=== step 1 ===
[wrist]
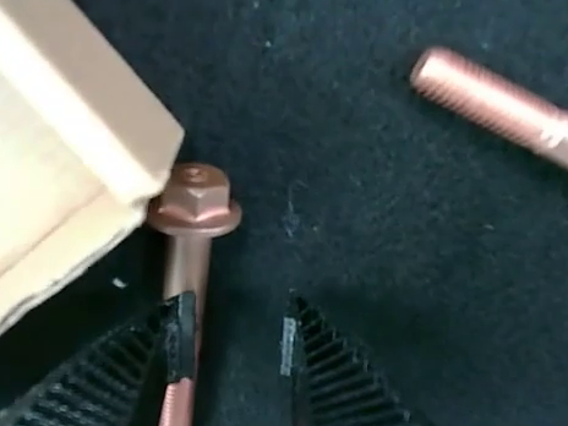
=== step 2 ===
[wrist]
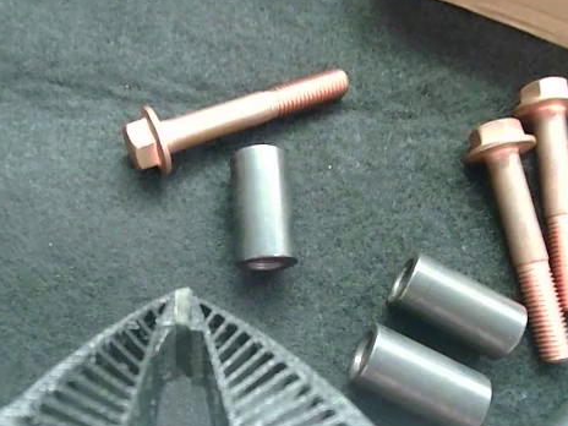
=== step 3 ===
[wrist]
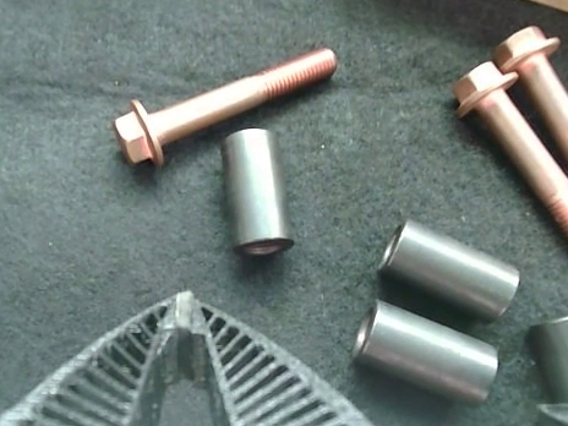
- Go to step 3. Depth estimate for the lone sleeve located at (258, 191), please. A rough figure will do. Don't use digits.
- Fifteen centimetres.
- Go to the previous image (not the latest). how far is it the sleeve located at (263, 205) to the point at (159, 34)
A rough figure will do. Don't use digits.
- Seven centimetres.
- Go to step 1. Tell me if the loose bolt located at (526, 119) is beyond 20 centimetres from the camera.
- No.
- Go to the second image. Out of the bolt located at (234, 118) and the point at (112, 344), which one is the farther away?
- The bolt located at (234, 118).
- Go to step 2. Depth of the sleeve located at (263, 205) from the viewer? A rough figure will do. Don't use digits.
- Sixteen centimetres.
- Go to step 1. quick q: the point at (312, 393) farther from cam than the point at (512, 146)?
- No.
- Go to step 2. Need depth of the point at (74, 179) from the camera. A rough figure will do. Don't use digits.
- Sixteen centimetres.
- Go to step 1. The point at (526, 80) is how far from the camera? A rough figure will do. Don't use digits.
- Eleven centimetres.
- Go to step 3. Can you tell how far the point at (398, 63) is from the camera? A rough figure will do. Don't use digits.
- Eighteen centimetres.
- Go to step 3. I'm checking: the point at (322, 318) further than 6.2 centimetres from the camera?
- Yes.
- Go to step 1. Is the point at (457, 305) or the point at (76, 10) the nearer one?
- The point at (76, 10).
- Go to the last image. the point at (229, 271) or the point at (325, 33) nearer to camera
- The point at (229, 271).
